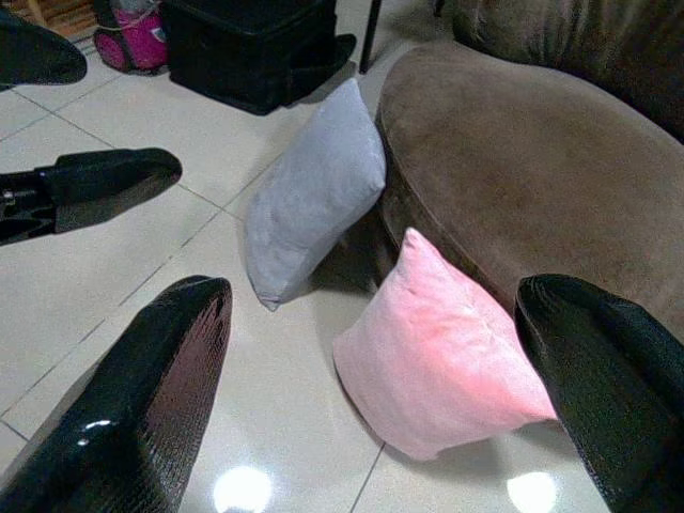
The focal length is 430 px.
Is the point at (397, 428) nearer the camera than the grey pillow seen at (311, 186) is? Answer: Yes
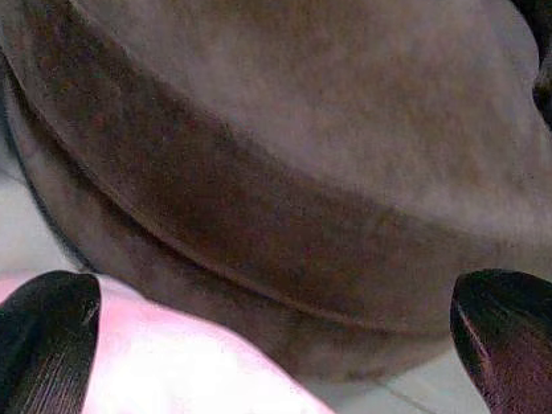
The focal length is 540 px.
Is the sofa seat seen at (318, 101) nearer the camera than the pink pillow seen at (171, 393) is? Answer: No
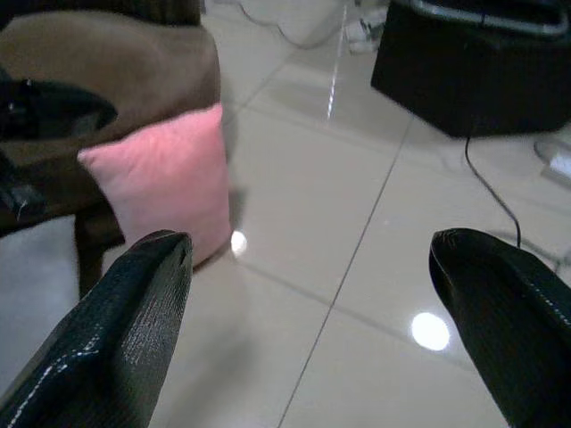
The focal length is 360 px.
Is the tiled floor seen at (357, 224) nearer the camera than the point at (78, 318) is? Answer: No
